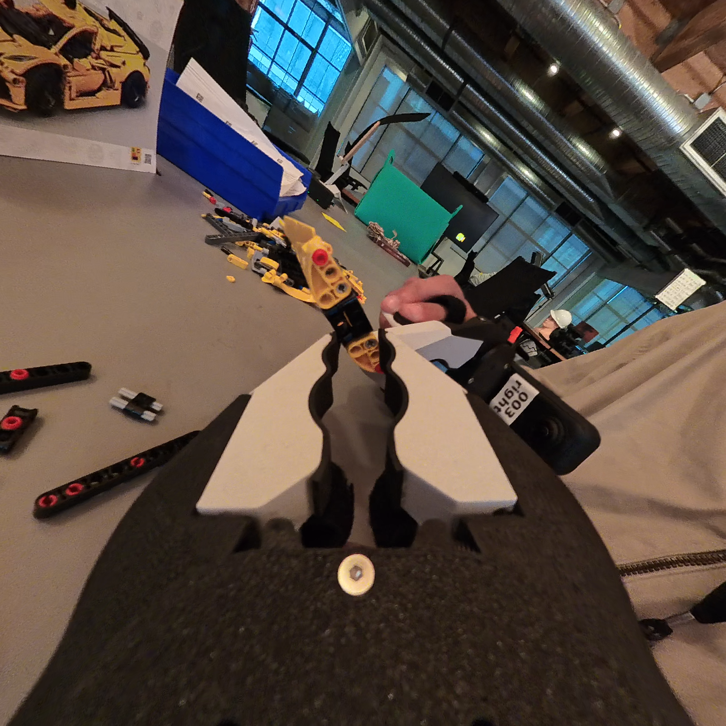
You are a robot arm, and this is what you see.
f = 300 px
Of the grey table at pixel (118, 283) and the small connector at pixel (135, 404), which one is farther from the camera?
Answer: The grey table
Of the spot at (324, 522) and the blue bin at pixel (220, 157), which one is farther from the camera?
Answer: The blue bin at pixel (220, 157)
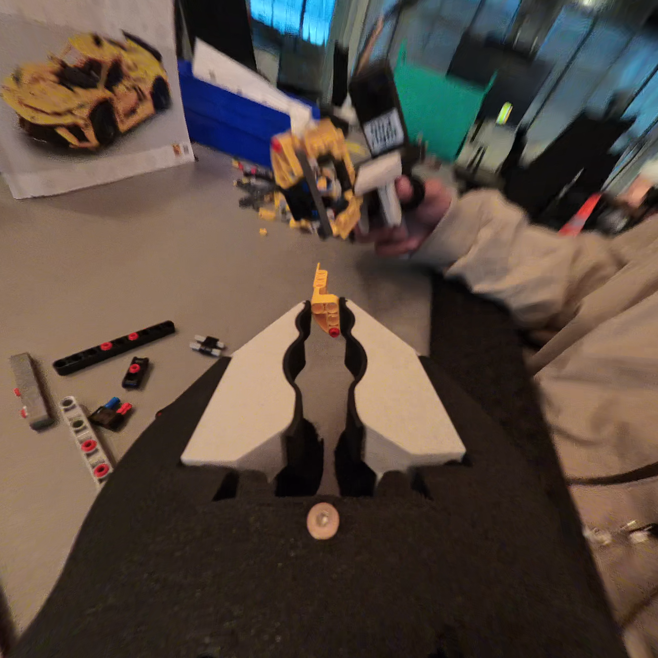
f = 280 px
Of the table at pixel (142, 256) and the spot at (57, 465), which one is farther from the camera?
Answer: The table at pixel (142, 256)
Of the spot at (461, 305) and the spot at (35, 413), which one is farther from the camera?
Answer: The spot at (461, 305)
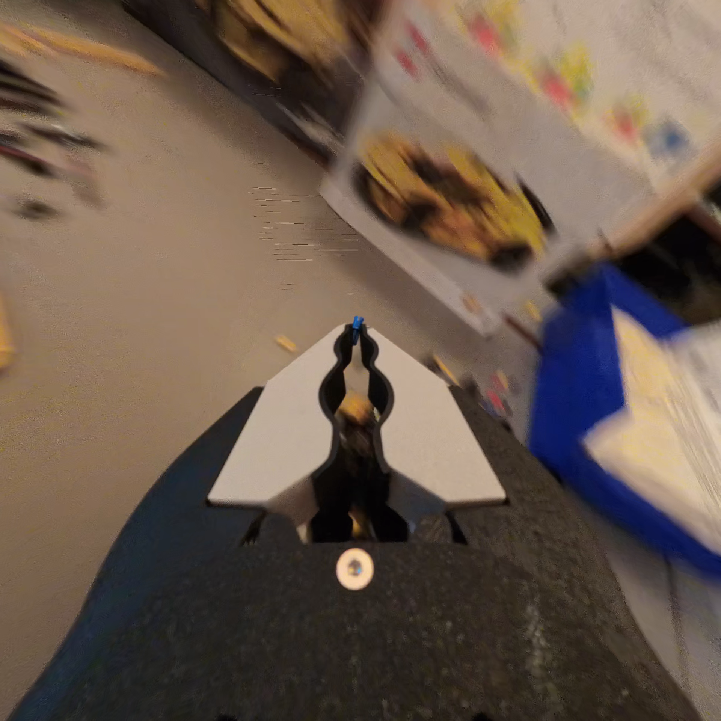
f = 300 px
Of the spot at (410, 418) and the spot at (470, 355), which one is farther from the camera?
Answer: The spot at (470, 355)
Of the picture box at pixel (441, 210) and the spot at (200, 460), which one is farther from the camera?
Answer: The picture box at pixel (441, 210)
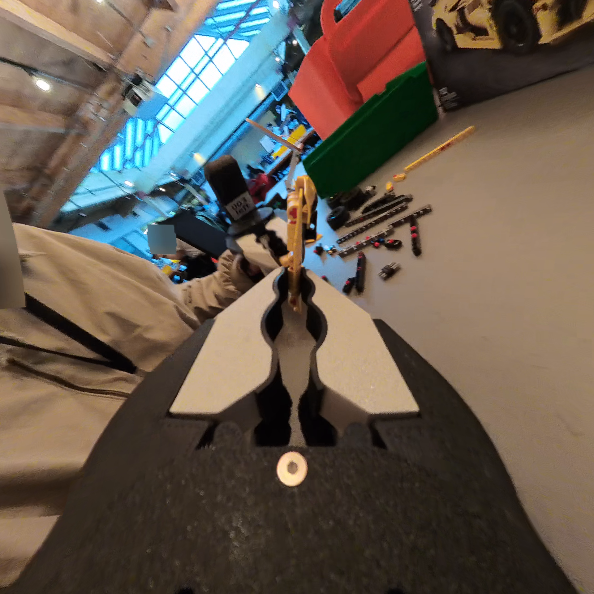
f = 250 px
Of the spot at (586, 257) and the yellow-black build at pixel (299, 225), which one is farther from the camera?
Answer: The spot at (586, 257)
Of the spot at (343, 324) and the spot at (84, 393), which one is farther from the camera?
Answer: The spot at (84, 393)
